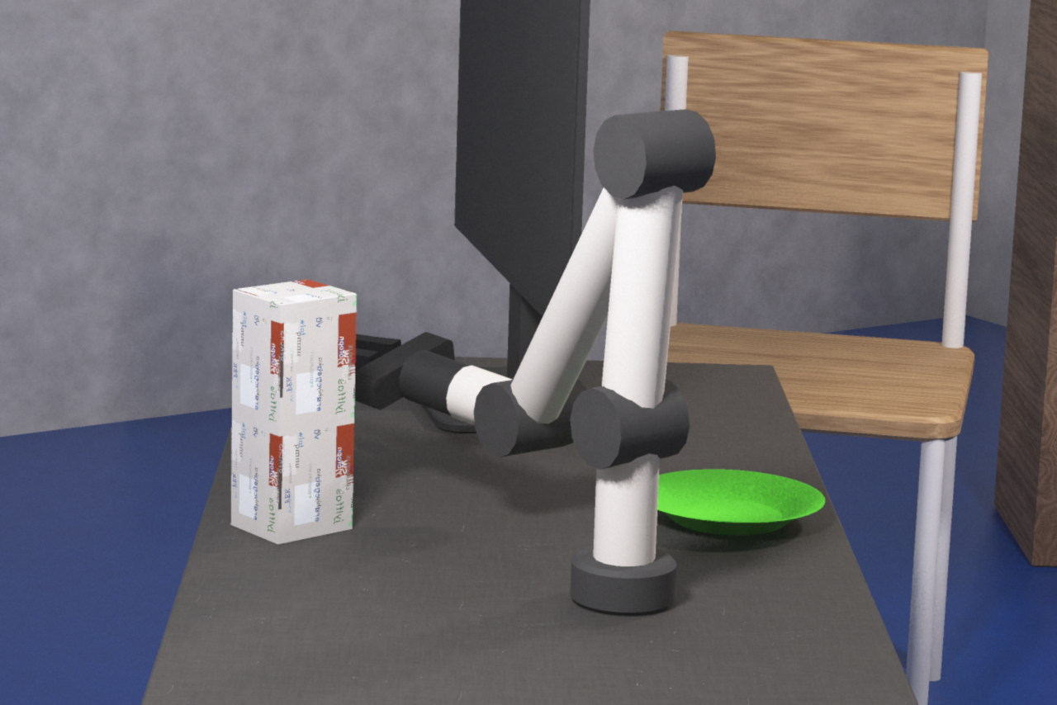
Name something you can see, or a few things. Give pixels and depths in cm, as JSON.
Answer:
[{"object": "monitor", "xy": [521, 153], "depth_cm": 267.5}, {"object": "plate", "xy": [734, 500], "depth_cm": 246.5}]

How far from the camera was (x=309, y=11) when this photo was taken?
5.067 meters

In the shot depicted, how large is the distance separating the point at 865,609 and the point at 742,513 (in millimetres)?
251

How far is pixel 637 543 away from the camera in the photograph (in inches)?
85.37

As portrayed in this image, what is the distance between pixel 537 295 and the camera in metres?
2.615

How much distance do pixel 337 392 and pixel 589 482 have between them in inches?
11.83

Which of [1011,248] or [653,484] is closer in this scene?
[653,484]

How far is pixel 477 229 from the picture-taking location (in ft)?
9.476

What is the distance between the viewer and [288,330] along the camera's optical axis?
2276 millimetres

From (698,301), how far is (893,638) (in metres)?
1.761

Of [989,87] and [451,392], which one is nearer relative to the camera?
[451,392]

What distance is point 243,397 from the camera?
2322 mm

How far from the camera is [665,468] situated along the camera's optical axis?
2.574 m

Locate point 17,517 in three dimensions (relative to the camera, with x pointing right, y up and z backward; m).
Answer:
(-0.793, -0.256, -4.449)

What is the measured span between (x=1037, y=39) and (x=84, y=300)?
168.1 cm

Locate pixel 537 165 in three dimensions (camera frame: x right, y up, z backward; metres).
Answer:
(0.008, 0.170, -2.609)

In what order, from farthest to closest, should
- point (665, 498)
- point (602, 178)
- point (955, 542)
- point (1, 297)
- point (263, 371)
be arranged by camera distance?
point (1, 297) > point (955, 542) > point (665, 498) > point (263, 371) > point (602, 178)

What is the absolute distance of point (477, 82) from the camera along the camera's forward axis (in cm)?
287.5
